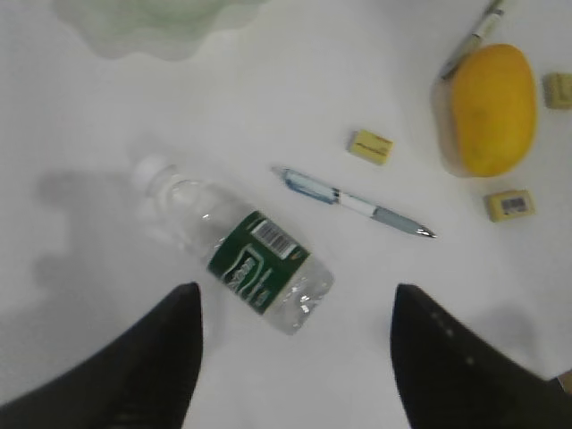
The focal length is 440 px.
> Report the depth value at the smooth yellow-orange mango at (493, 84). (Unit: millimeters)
353 millimeters
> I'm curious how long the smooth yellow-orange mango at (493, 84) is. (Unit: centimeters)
11.0 centimeters
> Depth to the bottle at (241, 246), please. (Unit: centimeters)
30.9 centimeters
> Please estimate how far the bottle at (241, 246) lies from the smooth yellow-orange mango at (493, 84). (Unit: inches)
9.3 inches
